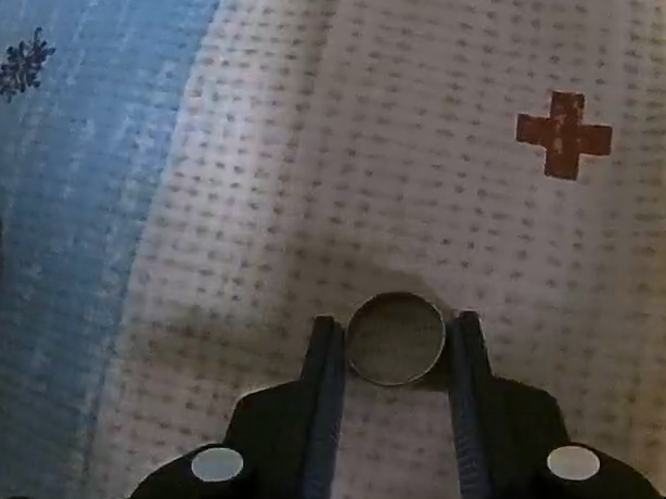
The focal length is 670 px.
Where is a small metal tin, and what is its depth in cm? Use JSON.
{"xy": [393, 331], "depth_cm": 12.4}
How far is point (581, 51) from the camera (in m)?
0.14
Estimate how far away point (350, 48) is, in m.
0.15
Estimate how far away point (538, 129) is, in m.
0.14
